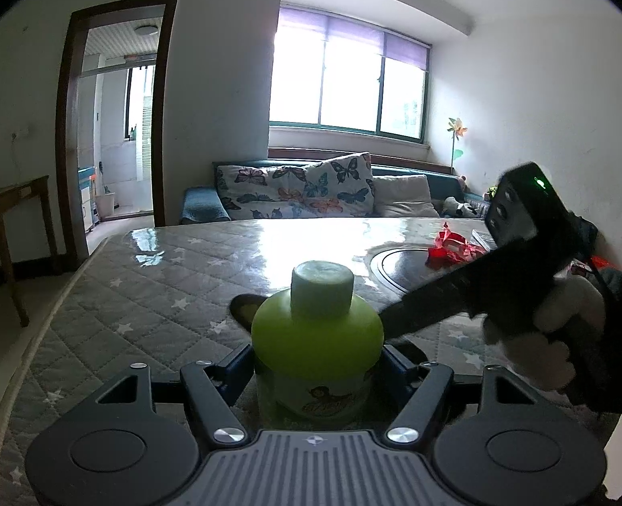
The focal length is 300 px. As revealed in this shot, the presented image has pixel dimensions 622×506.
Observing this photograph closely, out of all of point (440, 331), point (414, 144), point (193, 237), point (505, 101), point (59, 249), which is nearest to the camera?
point (440, 331)

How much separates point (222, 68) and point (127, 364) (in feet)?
6.555

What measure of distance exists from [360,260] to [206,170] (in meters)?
1.695

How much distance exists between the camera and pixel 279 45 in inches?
91.49

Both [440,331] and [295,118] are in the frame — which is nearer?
[440,331]

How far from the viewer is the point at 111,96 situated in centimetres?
295.5

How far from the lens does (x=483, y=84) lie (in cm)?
214.8

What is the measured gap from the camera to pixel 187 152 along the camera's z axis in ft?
5.810

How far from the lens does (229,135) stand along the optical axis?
1836 millimetres

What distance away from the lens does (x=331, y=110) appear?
8.892ft

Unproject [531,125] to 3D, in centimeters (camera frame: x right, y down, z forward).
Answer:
(176.3, -108.7, 177.0)

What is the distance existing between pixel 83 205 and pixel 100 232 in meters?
0.383

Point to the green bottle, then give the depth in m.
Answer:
(317, 332), 0.113 m

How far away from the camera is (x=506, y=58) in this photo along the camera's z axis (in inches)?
71.72

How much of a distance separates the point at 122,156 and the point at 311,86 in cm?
258.4

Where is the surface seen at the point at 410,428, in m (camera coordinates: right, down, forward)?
(0.024, 0.042, 0.060)

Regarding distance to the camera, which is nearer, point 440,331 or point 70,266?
point 440,331

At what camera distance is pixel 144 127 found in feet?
9.715
